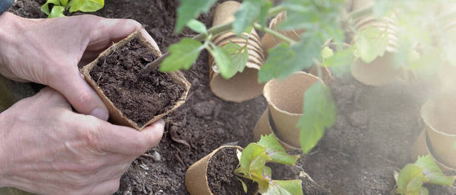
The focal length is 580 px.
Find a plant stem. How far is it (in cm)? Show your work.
Pixel: (196, 38)
Edges: (142, 70), (232, 22)
Apparent span = sqrt((232 - 142)**2 + (70 - 22)**2) = 102 px
Real span ~ 9.2 cm
Distance from the camera = focal length * real span / apparent span = 580 * 9.2 / 102 = 52.3 cm
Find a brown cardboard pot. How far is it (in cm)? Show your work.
Pixel: (110, 106)
Edges: (80, 71), (186, 94)
Apparent span = sqrt((186 - 80)**2 + (94 - 71)**2) = 108 px
Real span ~ 11.3 cm
Distance from the camera = focal length * real span / apparent span = 580 * 11.3 / 108 = 60.7 cm
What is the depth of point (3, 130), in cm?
61.8
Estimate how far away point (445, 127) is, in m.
0.772
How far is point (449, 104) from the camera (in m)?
0.771
